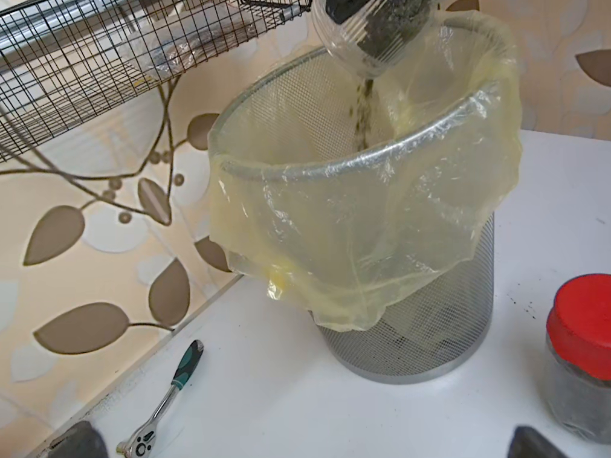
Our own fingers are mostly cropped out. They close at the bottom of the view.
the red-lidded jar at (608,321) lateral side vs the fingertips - right
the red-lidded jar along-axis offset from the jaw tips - 15.7 cm
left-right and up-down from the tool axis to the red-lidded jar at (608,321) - right 20.7 cm, then down 9.7 cm
